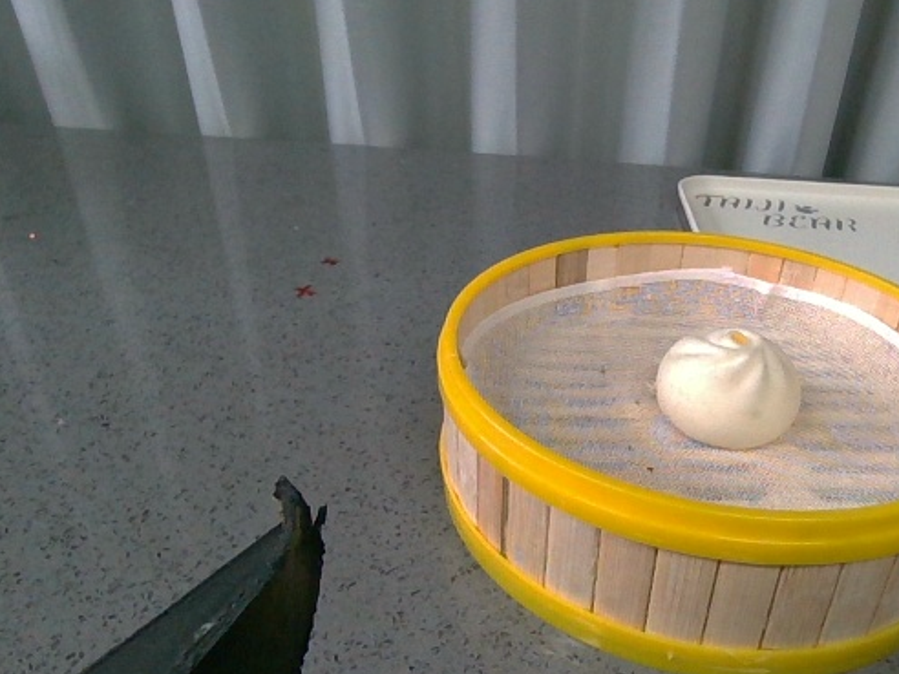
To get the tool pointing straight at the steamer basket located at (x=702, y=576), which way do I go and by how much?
34 mm to the right / 83 mm down
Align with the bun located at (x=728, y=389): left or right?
right
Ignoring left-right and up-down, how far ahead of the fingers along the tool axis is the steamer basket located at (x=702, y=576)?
roughly 76 mm
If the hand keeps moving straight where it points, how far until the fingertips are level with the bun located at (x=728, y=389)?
roughly 161 mm
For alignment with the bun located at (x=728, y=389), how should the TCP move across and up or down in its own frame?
58 mm to the right / 71 mm down
